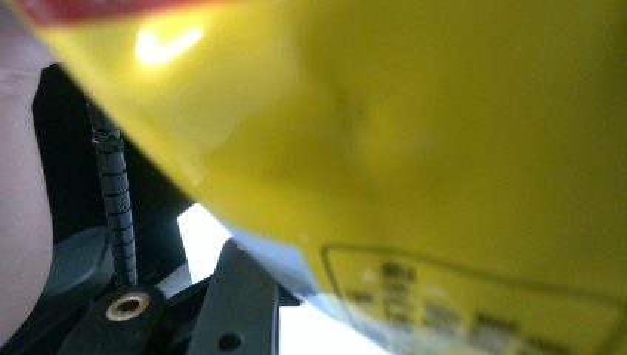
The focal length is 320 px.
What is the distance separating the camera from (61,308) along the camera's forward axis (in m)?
0.208

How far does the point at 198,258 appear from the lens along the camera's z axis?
0.337m

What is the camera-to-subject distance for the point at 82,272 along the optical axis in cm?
21.8

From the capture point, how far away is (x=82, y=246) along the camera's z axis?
239mm

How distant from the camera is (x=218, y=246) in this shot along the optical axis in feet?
1.098

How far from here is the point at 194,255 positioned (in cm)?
34.5

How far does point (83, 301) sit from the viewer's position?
0.710 ft
